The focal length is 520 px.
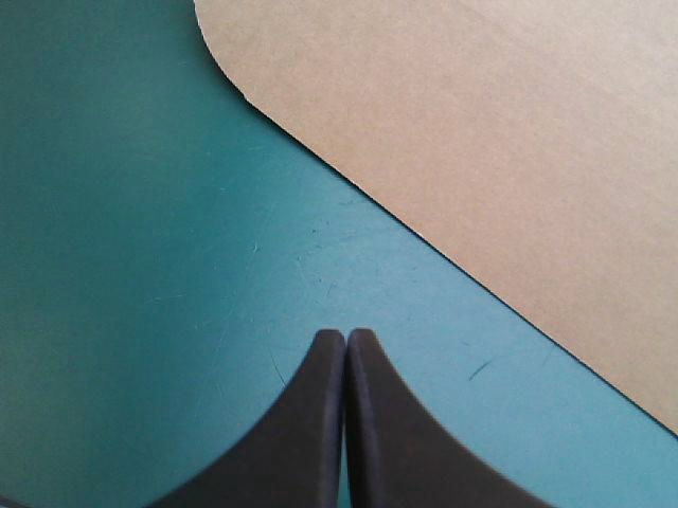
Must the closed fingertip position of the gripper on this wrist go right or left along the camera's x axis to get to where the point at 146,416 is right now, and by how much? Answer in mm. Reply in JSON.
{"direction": "left", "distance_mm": 78}

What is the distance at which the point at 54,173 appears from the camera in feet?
0.850

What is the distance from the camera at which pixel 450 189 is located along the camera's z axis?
247 mm

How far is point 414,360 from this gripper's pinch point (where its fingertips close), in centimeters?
10.3

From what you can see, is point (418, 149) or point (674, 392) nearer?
point (674, 392)

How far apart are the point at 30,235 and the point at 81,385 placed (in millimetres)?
78

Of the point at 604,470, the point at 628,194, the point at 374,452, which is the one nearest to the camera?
the point at 374,452

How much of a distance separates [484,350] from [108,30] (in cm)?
26.2

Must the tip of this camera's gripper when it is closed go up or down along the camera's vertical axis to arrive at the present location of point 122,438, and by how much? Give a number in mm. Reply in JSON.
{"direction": "down", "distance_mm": 51}

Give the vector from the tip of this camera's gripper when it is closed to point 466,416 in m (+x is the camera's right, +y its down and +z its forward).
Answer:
(0.050, 0.042, 0.087)

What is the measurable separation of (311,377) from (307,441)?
0.066ft

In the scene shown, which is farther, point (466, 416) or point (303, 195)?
point (303, 195)

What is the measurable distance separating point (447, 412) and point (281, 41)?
0.665 feet

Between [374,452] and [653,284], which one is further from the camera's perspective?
[653,284]

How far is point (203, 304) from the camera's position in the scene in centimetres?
23.0

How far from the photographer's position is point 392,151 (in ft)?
0.849

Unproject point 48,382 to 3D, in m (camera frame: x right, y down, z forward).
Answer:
(-0.120, 0.063, 0.219)

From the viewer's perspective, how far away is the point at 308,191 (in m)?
0.252

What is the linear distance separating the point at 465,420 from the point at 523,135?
5.37 inches

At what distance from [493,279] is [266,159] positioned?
4.79 inches

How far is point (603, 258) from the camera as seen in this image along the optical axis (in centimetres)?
23.2

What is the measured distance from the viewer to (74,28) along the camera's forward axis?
0.297 m

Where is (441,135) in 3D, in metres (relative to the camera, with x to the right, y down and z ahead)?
(0.051, -0.046, 0.258)

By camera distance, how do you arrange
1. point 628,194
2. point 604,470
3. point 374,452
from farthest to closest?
point 628,194, point 604,470, point 374,452

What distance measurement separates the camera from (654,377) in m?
0.212

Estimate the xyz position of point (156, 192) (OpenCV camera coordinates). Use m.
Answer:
(-0.088, -0.018, 0.253)

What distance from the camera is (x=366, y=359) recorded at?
102mm
